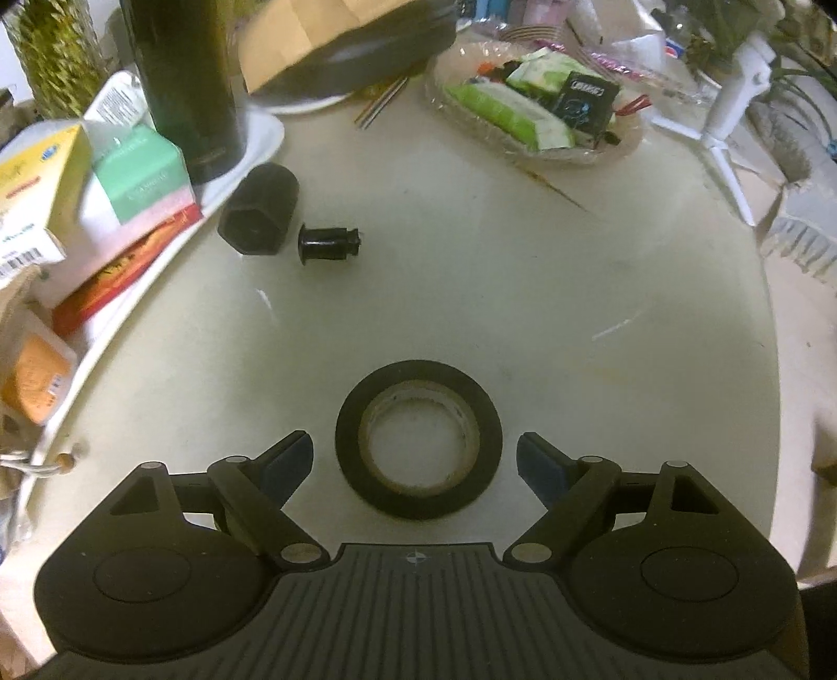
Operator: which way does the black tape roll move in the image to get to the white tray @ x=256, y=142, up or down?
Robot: Up.
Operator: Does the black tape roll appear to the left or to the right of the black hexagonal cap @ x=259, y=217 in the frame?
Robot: Right.
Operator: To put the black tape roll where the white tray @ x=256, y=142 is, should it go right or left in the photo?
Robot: Left.
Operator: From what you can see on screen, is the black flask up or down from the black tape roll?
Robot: Up.
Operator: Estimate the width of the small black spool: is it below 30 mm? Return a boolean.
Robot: True
